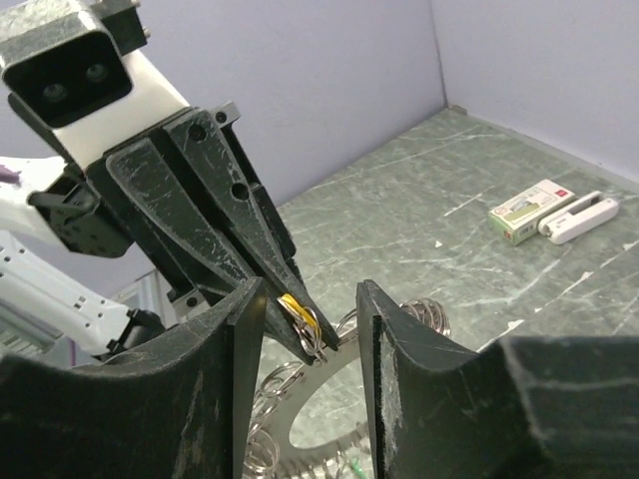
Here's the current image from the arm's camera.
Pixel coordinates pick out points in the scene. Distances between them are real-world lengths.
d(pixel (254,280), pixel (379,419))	69 mm
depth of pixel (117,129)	170 mm
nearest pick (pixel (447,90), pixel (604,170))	Pixel (604,170)
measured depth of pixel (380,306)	108 mm
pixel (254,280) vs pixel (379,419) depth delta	53 mm
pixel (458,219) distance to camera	664 mm
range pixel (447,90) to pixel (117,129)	881 mm
